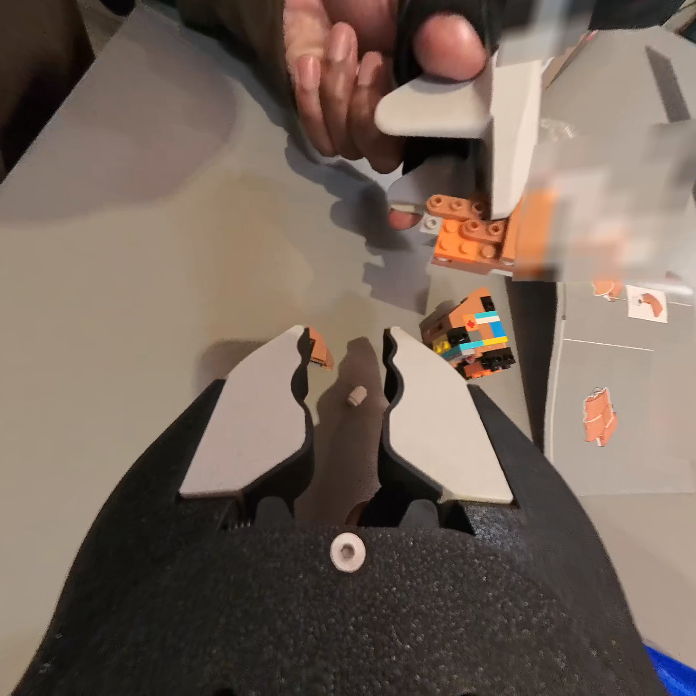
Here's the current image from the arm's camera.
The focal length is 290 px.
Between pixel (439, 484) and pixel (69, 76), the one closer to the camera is pixel (439, 484).
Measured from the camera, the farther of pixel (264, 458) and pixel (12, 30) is pixel (12, 30).
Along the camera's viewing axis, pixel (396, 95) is 122 mm out.
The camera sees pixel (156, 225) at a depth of 172 mm.
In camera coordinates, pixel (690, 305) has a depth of 209 mm.
